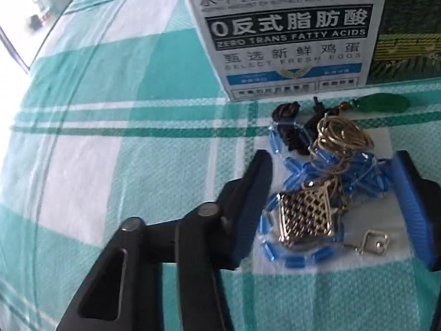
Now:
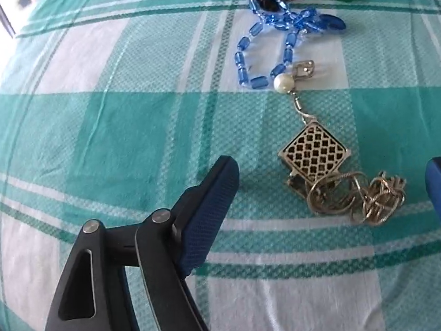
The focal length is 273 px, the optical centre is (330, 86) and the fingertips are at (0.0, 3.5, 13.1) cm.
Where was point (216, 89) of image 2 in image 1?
[249, 271]
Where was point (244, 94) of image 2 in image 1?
[286, 279]
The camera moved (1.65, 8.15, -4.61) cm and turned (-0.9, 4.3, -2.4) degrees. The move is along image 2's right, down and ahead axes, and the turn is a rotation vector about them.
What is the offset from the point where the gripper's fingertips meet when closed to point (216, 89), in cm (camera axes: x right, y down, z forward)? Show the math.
In image 1: (249, 271)
Lens distortion: too large to triangulate
Depth ≈ 14.7 cm
Right of the camera ≈ -6.6 cm
Down from the camera ≈ 0.1 cm
Offset = (right, down, depth) - fingertips = (-6.6, 0.1, 14.7) - (0.0, 3.5, 13.1) = (-6.6, -3.4, 1.6) cm
If I closed now, would that point be between the fingertips? no
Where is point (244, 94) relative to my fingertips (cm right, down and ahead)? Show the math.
In image 1: (286, 279)
Lens distortion: too large to triangulate
Depth ≈ 14.7 cm
Right of the camera ≈ -4.8 cm
Down from the camera ≈ 0.4 cm
Offset = (right, down, depth) - fingertips = (-4.8, 0.4, 14.7) - (0.0, 3.5, 13.1) = (-4.8, -3.1, 1.6) cm
If I closed now, would that point be between the fingertips? no
